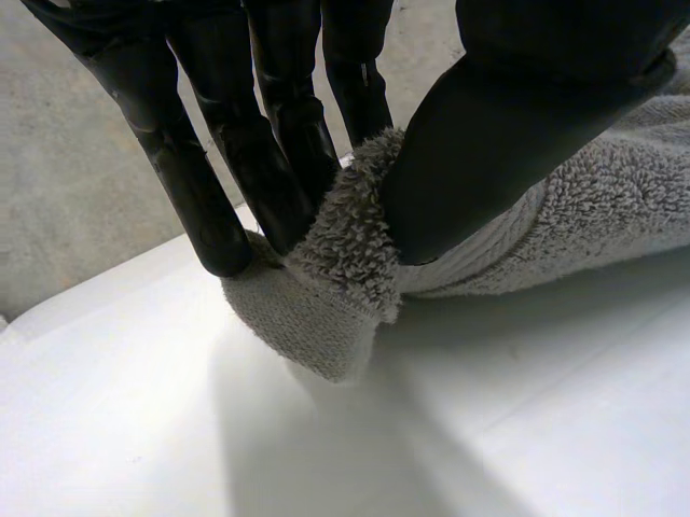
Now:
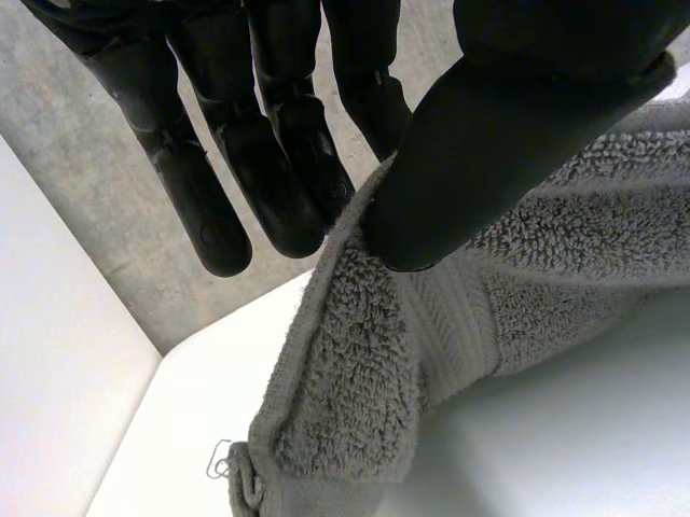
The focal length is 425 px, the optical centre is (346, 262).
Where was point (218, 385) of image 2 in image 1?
[54, 353]
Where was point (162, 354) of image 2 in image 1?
[8, 320]
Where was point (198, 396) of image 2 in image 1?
[31, 366]
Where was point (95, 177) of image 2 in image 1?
out of view
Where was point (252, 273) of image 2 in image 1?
[116, 235]
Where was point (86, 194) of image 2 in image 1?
out of view
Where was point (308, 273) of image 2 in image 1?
[179, 237]
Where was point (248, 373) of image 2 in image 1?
[87, 341]
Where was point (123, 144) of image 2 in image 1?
out of view
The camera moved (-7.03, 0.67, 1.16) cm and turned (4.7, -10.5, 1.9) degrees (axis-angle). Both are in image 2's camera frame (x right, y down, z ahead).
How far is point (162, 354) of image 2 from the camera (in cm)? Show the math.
Same point in image 1: (8, 320)
Lens distortion: small
With the camera's turn undone = (8, 320) rotated by (-4.7, 10.5, -1.9) degrees = (119, 356)
Shift in x = 119 - 162 = -43 px
Pixels from centre = 119 - 346 = -227 px
Depth = (focal length × move right - pixels from centre × move ahead) / shift = (425 × (-7.03) - (-227) × 1.16) / (-43) = (-2987.75 - (-263.32)) / (-43) = -2724.43 / (-43) = 63.4 cm
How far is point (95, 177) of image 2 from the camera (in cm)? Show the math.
Same point in image 1: out of view, so can't triangulate
Estimated depth ≈ 56.3 cm
